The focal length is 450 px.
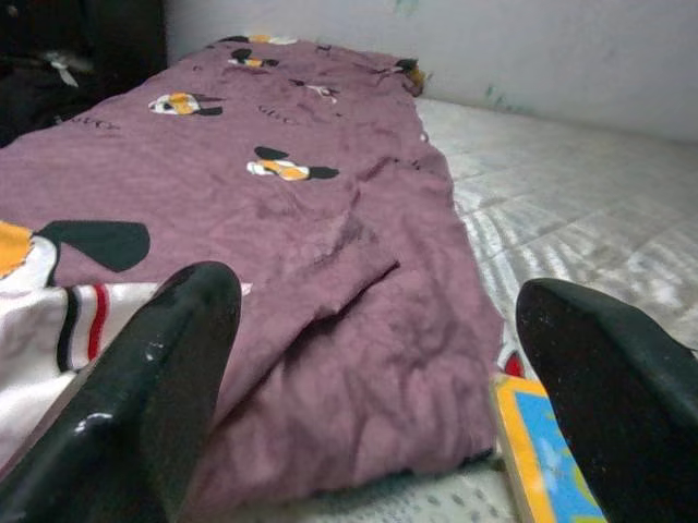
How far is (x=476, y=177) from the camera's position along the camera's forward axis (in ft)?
2.578

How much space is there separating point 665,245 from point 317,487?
0.664m

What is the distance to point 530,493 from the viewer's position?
0.856ft

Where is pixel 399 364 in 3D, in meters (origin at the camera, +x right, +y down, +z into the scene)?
(0.030, 0.065, 0.281)

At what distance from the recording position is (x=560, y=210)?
0.710 m

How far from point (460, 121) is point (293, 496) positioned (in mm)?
1067

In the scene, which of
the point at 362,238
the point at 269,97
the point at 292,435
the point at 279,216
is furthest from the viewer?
the point at 269,97

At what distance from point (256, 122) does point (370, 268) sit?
55.3 cm

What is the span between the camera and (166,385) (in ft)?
0.204

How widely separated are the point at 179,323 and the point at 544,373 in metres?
0.071

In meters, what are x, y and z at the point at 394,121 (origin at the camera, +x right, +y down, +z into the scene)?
(0.089, -0.295, 0.929)

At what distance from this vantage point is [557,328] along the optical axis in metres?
0.085

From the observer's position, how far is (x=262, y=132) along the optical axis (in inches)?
29.41

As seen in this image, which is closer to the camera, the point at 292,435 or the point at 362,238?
the point at 292,435

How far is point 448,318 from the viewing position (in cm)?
32.9

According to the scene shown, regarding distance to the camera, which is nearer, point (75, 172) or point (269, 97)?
point (75, 172)

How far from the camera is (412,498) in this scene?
0.265 m

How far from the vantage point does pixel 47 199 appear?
45.4cm

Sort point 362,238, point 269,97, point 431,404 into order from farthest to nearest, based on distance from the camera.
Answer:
point 269,97, point 362,238, point 431,404

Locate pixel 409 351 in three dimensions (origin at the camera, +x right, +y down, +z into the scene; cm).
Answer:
(3.8, 5.9, 29.2)

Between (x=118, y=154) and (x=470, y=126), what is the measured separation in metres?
0.820

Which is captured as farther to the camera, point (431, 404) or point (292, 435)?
point (431, 404)

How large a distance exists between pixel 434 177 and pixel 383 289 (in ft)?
1.379
